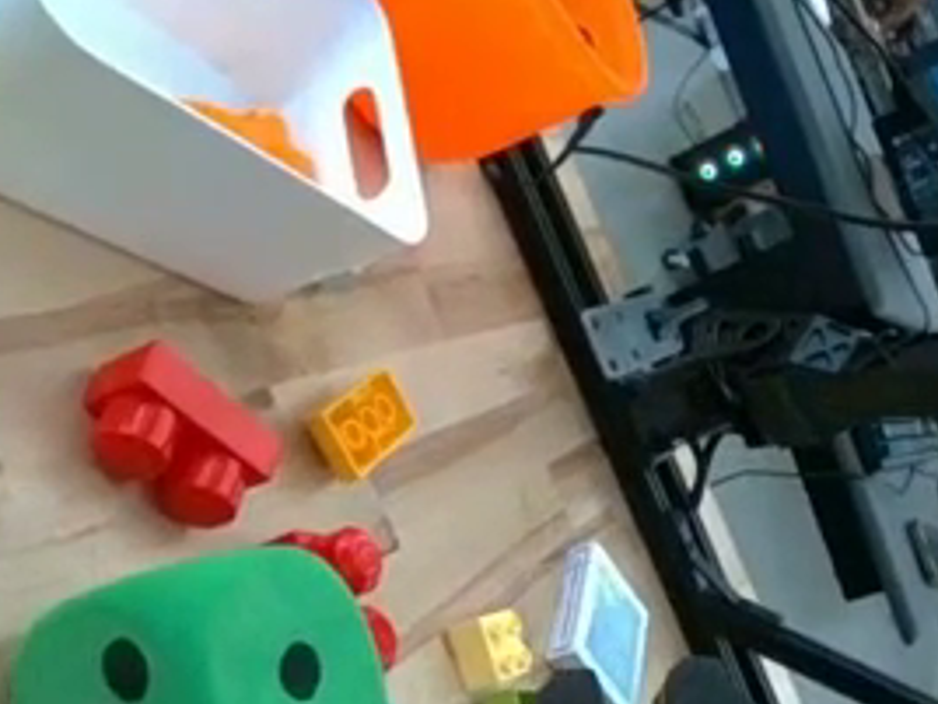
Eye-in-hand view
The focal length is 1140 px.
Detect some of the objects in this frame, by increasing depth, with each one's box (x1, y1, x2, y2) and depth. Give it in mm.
1. red toy brick: [84, 343, 280, 525], 378 mm
2. red toy brick: [273, 525, 385, 595], 431 mm
3. yellow toy brick: [308, 371, 416, 480], 487 mm
4. yellow toy brick: [444, 609, 536, 693], 528 mm

